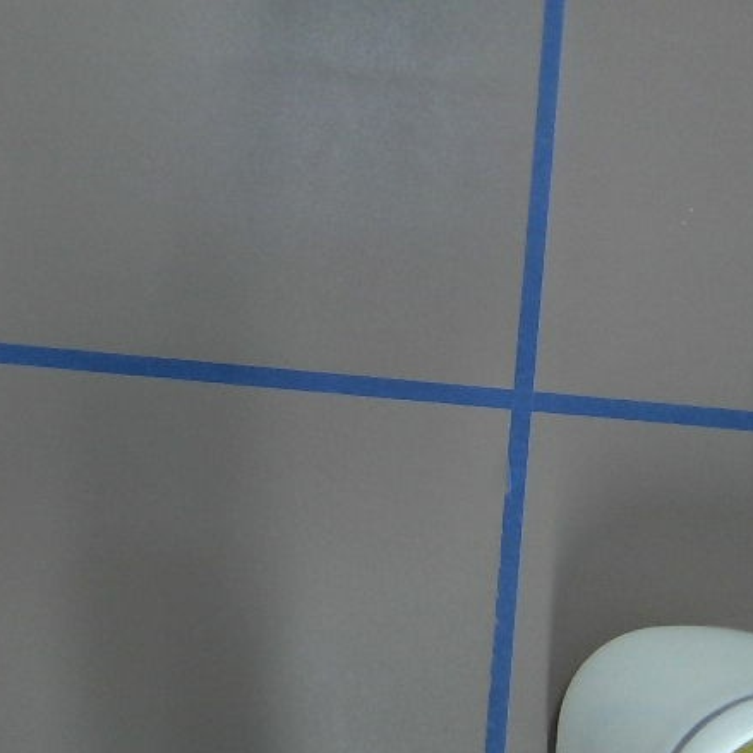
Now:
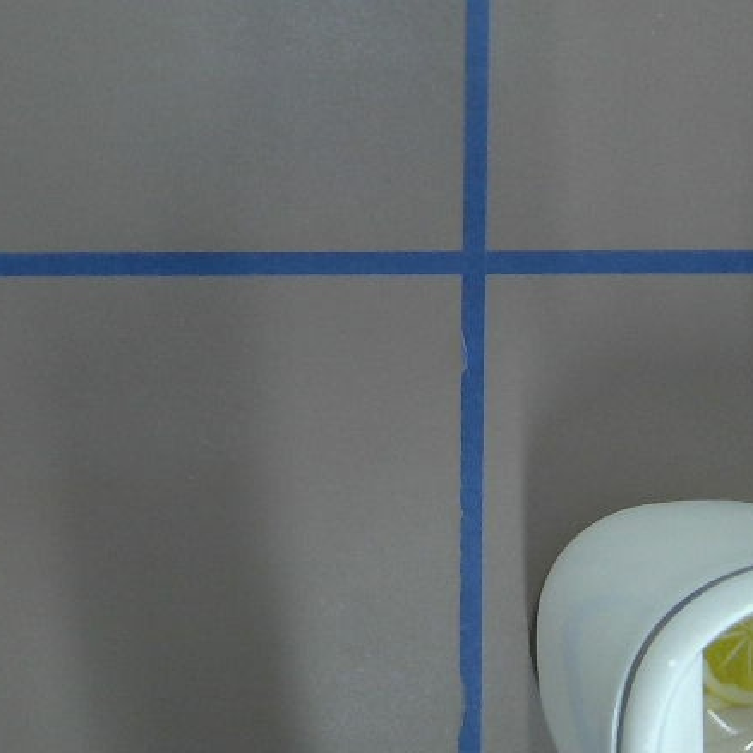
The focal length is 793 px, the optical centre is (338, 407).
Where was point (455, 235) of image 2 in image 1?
[506, 375]
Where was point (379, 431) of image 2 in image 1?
[429, 540]
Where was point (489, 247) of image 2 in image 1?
[537, 389]
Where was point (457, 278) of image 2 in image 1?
[505, 412]
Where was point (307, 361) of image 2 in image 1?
[371, 472]
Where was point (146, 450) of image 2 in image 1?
[221, 539]
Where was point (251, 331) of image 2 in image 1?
[324, 442]
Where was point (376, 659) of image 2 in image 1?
[409, 748]
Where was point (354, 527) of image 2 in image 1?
[399, 624]
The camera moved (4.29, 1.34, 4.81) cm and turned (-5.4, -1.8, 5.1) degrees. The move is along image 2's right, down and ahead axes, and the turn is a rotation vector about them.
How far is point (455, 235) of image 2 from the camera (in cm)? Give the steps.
Match in image 1: (506, 375)
Lens distortion: small
Without the rotation = (506, 375) rotated by (5.4, 1.8, -5.1) degrees = (527, 283)
Parallax in x = 527 - 455 = 72 px
Pixels from centre = 527 - 338 = 189 px
Depth = (focal length * move right - pixels from centre * move ahead) / parallax = (793 * 4.29 - 189 * 4.81) / 72 = (3401.97 - 909.09) / 72 = 2492.88 / 72 = 34.6 cm
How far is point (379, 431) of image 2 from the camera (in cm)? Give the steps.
Match in image 1: (429, 540)
Lens distortion: small
Without the rotation = (429, 540) rotated by (5.4, 1.8, -5.1) degrees = (461, 455)
Parallax in x = 461 - 379 = 82 px
Pixels from centre = 461 - 338 = 123 px
Depth = (focal length * move right - pixels from centre * move ahead) / parallax = (793 * 4.29 - 123 * 4.81) / 82 = (3401.97 - 591.63) / 82 = 2810.34 / 82 = 34.3 cm
